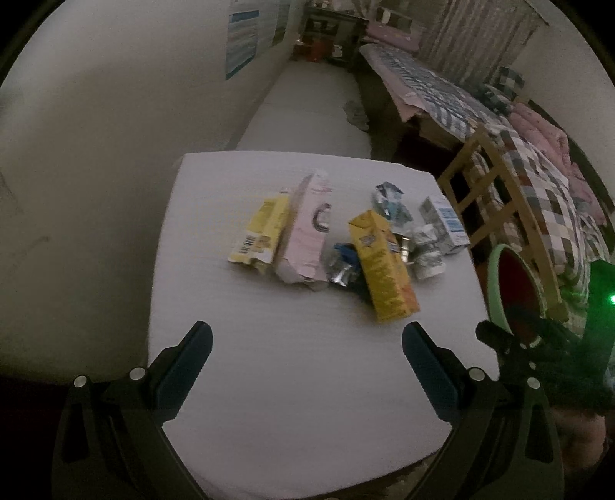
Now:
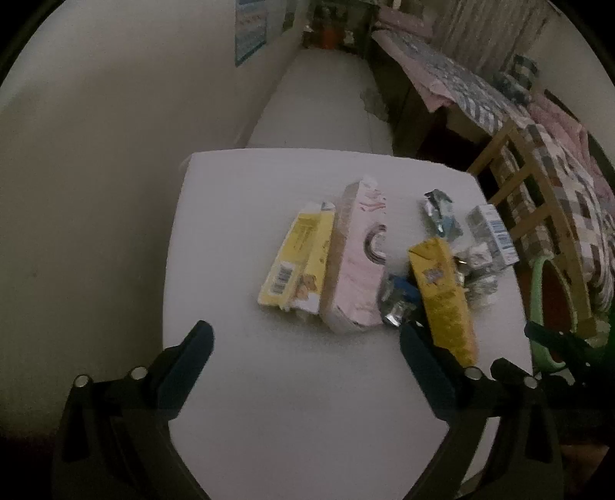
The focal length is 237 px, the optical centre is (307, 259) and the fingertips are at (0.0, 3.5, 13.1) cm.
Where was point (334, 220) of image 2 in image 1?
[290, 201]
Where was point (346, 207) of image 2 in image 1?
[301, 191]
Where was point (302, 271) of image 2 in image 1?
[261, 234]
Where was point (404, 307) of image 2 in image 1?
[349, 272]
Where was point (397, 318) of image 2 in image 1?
[343, 280]
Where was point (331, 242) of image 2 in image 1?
[287, 217]
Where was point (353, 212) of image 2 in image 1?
[305, 195]
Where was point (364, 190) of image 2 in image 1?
[317, 180]
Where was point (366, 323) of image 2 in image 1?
[311, 276]
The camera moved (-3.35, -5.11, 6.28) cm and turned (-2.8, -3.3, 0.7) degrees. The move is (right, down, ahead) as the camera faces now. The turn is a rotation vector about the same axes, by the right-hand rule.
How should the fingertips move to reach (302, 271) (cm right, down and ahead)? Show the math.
In image 1: (261, 234)
Lens distortion: small
Without the rotation = (261, 234) rotated by (2.8, 3.3, -0.7) degrees = (274, 223)
Parallax in y = 223 - 271 = -48 px
Pixels from centre = 223 - 259 = -36 px
Depth = (focal length × move down - pixels from centre × move ahead) / parallax = (237 × (-5.11) - (-36) × 6.28) / (-48) = (-1211.07 - (-226.08)) / (-48) = -984.99 / (-48) = 20.5 cm
Right of the camera = (x - centre x) × depth / focal length = (302 - 307) × 20.5 / 237 = -0.4 cm
Down from the camera = (y - centre y) × depth / focal length = (271 - 259) × 20.5 / 237 = 1.0 cm
Offset = (right, down, depth) - fingertips = (-0.4, 1.0, 20.5) - (0.0, 3.5, 13.1) = (-0.4, -2.5, 7.4) cm
Between the fingers? no
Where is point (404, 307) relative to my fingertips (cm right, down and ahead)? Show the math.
In image 1: (349, 272)
Lens distortion: too large to triangulate
Depth ≈ 21.4 cm
Right of the camera ≈ 9.4 cm
Down from the camera ≈ 4.8 cm
Offset = (right, down, depth) - fingertips = (9.4, 4.8, 21.4) - (0.0, 3.5, 13.1) = (9.4, 1.3, 8.3) cm
Between the fingers? no
